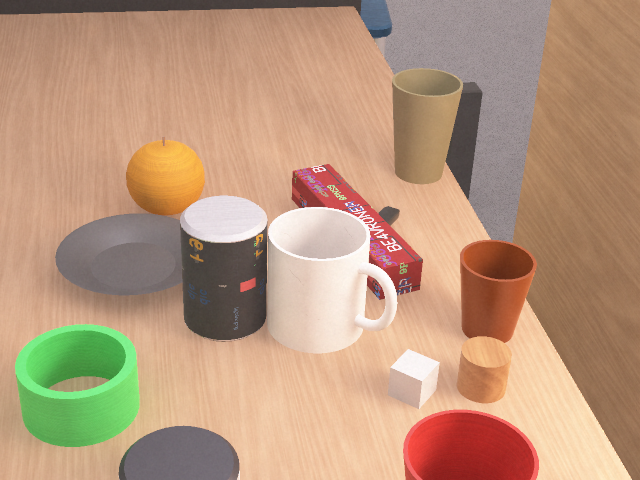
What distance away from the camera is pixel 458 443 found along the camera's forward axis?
0.711 meters

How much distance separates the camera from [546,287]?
1828mm

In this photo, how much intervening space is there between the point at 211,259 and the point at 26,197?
1.117ft

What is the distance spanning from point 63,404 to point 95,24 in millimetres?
909

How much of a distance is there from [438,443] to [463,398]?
149 millimetres

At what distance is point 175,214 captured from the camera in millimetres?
1084

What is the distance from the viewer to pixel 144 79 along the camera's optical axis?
4.519ft

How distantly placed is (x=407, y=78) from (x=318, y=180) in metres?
0.169

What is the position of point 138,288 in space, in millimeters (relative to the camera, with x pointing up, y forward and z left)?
(-45, 957, 169)

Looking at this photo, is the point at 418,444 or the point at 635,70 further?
the point at 635,70

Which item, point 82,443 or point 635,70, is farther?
point 635,70

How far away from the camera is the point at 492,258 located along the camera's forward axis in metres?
0.925

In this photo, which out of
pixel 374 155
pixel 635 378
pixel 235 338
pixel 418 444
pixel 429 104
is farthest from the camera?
pixel 635 378

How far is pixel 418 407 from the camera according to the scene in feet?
2.746

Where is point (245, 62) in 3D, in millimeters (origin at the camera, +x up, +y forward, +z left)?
(248, 1440, 104)

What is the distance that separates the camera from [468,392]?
84.7cm

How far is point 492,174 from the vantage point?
2818 mm
